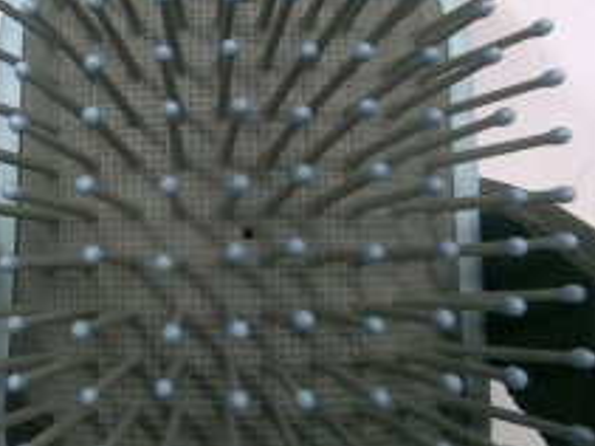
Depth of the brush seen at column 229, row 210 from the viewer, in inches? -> 3 inches.
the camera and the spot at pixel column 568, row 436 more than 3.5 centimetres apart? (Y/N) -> Y
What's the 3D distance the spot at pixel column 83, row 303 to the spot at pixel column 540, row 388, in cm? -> approx 6 centimetres
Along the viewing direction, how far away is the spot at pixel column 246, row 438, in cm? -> Roughly 8 centimetres from the viewpoint.
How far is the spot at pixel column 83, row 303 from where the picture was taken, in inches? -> I'd say 3 inches.
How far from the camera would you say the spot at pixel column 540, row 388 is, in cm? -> 8 centimetres, roughly.
